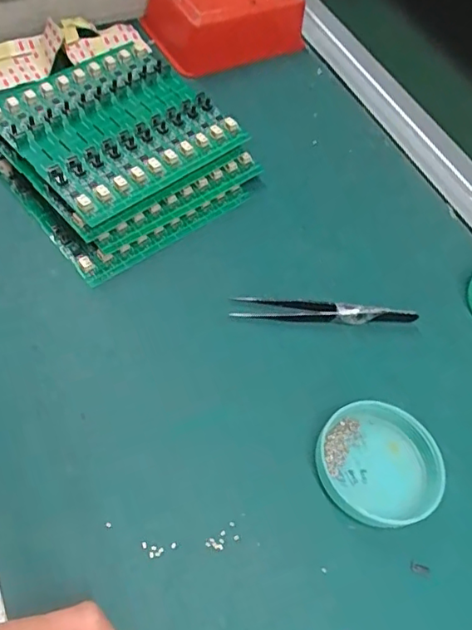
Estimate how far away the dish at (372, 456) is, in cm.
29.4
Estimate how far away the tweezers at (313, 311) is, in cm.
34.2
